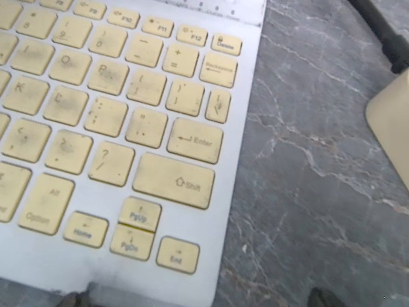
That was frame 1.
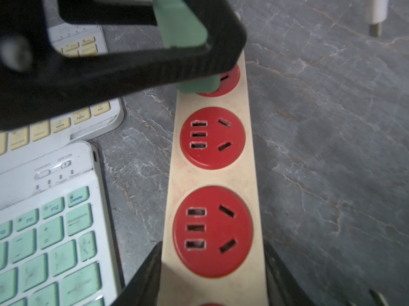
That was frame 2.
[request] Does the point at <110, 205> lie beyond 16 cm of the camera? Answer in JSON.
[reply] {"result": false}
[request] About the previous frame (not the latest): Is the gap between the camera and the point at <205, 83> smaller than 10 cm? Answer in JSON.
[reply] {"result": false}
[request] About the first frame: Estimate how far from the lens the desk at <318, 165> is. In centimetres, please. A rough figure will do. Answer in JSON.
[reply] {"result_cm": 13}
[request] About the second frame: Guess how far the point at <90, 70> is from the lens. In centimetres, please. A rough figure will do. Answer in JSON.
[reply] {"result_cm": 5}
